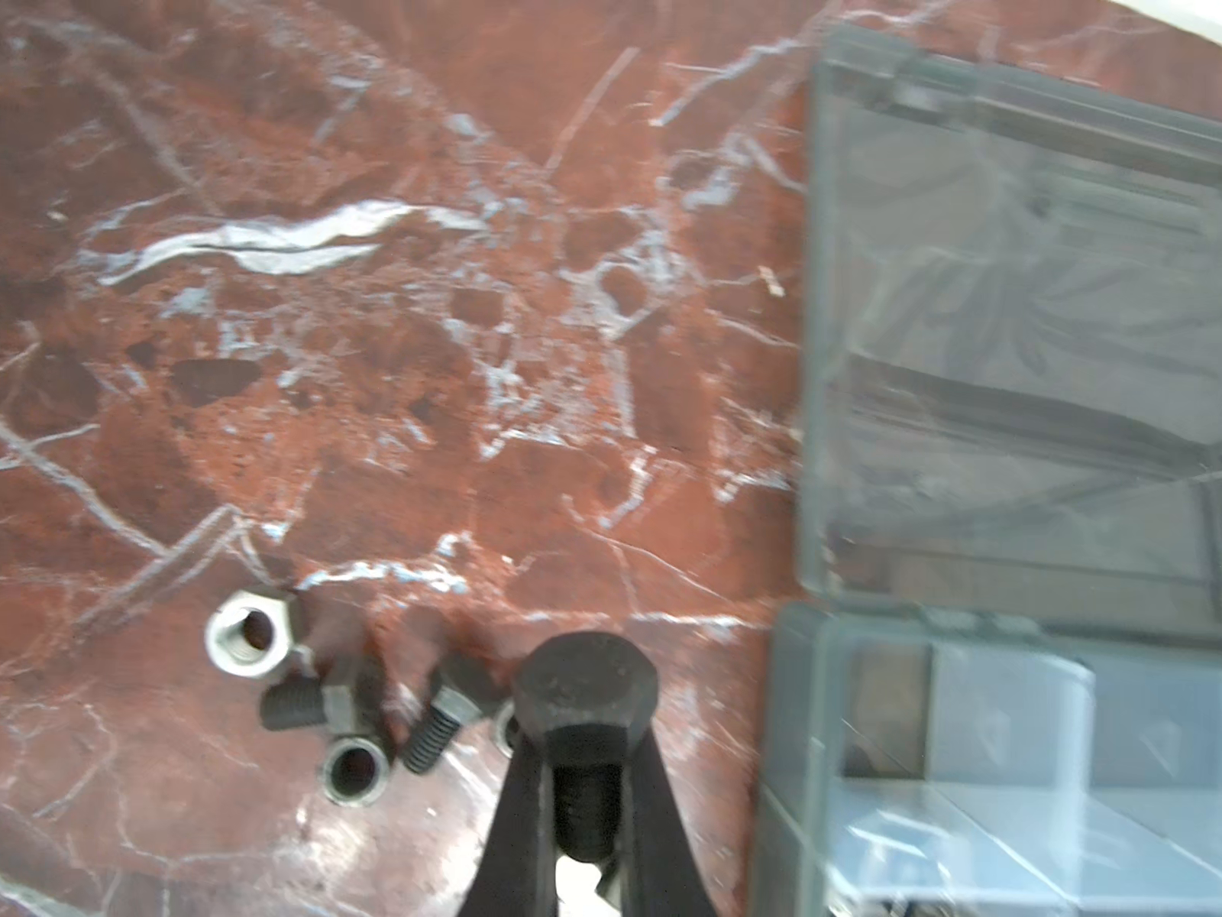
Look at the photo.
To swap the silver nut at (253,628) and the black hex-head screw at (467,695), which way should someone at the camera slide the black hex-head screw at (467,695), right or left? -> left
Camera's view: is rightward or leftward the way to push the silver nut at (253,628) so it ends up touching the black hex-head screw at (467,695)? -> rightward
